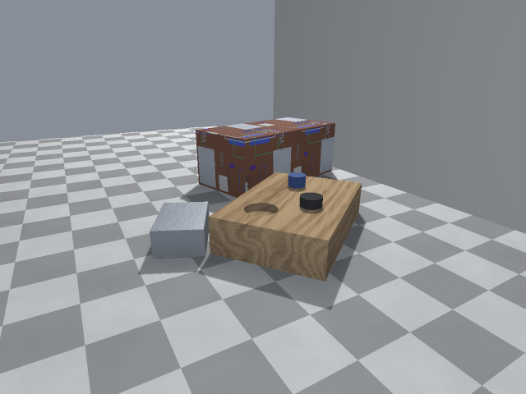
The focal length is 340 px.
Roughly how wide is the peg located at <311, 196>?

27 millimeters

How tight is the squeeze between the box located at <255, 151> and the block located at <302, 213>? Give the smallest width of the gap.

26 millimeters

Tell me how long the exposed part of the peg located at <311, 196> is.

12 millimeters

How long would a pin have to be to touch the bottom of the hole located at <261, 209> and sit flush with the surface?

8 millimeters

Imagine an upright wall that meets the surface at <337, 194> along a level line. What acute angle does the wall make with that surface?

90°

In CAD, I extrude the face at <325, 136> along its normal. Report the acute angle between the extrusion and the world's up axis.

90°

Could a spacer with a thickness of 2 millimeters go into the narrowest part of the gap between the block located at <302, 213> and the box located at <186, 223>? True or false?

True

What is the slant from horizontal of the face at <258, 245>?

90°

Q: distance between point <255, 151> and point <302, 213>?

182 millimeters

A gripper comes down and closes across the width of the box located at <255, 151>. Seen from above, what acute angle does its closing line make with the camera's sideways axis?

44°

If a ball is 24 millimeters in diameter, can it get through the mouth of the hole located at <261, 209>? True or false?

True

